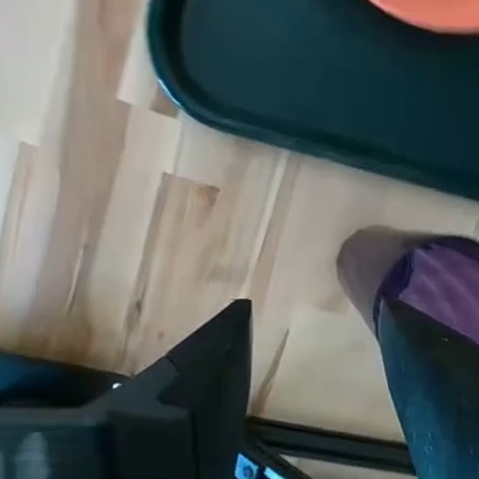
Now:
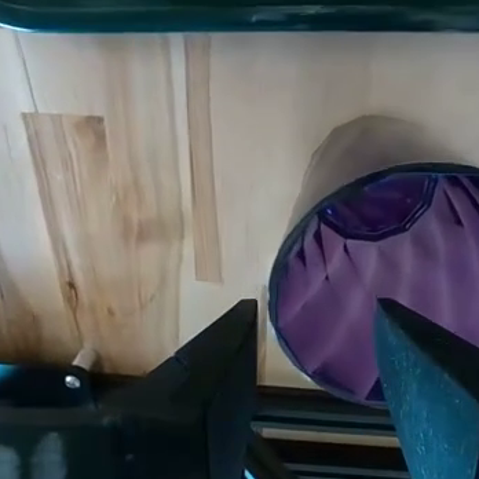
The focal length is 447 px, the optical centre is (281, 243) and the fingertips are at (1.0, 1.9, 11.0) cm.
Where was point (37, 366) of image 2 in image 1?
[77, 371]
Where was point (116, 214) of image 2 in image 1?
[200, 256]
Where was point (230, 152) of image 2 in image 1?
[294, 230]
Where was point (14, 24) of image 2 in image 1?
[191, 115]
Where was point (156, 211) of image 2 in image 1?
[230, 260]
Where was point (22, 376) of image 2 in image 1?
[62, 379]
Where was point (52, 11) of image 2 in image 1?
[213, 118]
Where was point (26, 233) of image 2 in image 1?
[122, 257]
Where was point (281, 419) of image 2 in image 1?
[293, 446]
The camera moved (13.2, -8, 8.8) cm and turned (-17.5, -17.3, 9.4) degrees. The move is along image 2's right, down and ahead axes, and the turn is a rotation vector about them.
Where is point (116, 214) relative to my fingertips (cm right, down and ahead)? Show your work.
Match in image 1: (200, 256)
Lens distortion: small
With the camera's turn undone = (200, 256) rotated by (17.5, 17.3, -9.4) degrees = (328, 119)
Parallax in x = 328 - 116 = 212 px
Pixels from centre = 328 - 281 = 47 px
Depth = (focal length * move right - pixels from centre * move ahead) / parallax = (447 * 13.2 - 47 * 8.8) / 212 = (5900.4 - 413.6) / 212 = 5486.8 / 212 = 25.9 cm
Right of the camera = (x - centre x) * depth / focal length = (116 - 281) * 25.9 / 447 = -9.6 cm
Down from the camera = (y - centre y) * depth / focal length = (214 - 243) * 25.9 / 447 = -1.7 cm
From the fingertips = (right, down, depth) - fingertips = (-9.6, -1.7, 25.9) - (1.0, 1.9, 11.0) = (-10.6, -3.6, 14.9) cm
Would the fingertips close on that exact spot? no
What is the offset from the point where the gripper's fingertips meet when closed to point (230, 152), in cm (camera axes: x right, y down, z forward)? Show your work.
Match in image 1: (294, 230)
Lens distortion: small
With the camera's turn undone = (294, 230) rotated by (17.5, 17.3, -9.4) degrees = (425, 68)
Parallax in x = 425 - 230 = 195 px
Pixels from centre = 425 - 281 = 144 px
Depth = (focal length * move right - pixels from centre * move ahead) / parallax = (447 * 13.2 - 144 * 8.8) / 195 = (5900.4 - 1267.2) / 195 = 4633.2 / 195 = 23.8 cm
Right of the camera = (x - centre x) * depth / focal length = (230 - 281) * 23.8 / 447 = -2.7 cm
Down from the camera = (y - centre y) * depth / focal length = (152 - 243) * 23.8 / 447 = -4.8 cm
From the fingertips = (right, down, depth) - fingertips = (-2.7, -4.8, 23.8) - (1.0, 1.9, 11.0) = (-3.7, -6.7, 12.8) cm
Would the fingertips close on that exact spot? no
